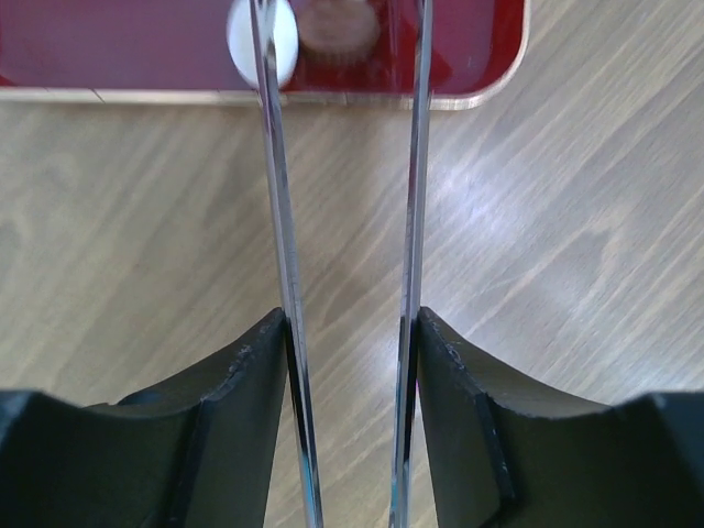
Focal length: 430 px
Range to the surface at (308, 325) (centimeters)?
20.6
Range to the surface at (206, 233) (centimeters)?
19.9
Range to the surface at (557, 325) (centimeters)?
21.0
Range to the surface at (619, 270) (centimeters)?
20.7
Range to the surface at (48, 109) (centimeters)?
19.1
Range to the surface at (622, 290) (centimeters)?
20.8
